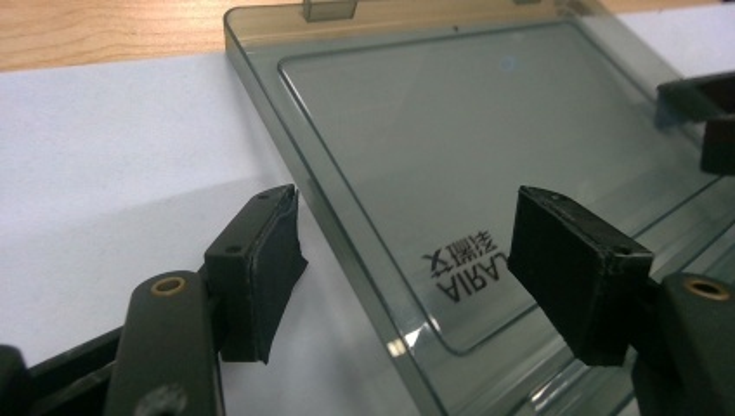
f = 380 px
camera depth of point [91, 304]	8.7 centimeters
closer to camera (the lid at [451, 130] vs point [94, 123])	Point [94, 123]
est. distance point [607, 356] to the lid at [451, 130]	9.4 centimeters
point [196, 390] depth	4.3 centimeters
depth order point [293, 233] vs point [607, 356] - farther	Point [293, 233]
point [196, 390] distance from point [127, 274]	6.3 centimeters
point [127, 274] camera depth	9.2 centimeters
